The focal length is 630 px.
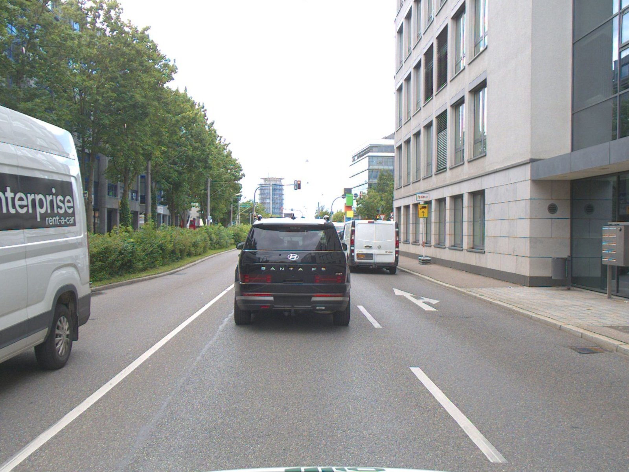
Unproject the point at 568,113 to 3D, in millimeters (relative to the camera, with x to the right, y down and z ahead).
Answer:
(6892, -3157, 17350)

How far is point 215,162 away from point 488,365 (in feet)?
209

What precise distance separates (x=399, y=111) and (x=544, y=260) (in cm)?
2367

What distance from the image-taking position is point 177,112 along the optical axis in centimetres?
4955

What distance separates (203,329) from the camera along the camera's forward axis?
32.4 feet

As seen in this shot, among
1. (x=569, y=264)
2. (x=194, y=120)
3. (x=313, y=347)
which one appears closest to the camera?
(x=313, y=347)

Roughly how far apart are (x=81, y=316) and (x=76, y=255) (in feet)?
2.50

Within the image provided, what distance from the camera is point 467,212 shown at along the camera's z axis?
2364 cm

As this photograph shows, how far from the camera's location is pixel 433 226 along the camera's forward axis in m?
29.2

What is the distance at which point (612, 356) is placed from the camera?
8287 mm

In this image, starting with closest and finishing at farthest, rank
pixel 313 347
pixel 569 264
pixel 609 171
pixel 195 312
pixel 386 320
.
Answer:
pixel 313 347, pixel 386 320, pixel 195 312, pixel 609 171, pixel 569 264

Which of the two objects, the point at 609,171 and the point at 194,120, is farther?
the point at 194,120

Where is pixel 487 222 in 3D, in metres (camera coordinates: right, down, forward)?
(5.83, -0.43, 21.50)

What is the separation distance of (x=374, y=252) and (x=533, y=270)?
7260 millimetres

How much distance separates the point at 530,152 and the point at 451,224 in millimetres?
8878

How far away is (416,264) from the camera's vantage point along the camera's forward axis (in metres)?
28.2

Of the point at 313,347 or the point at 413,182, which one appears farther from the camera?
the point at 413,182

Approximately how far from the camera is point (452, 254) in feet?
84.4

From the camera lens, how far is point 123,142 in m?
36.4

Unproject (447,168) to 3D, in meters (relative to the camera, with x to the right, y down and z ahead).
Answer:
(5.55, -2.65, 26.53)

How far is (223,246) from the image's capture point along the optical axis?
159 feet

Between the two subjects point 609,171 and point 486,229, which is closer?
point 609,171

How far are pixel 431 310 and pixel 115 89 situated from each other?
86.0ft
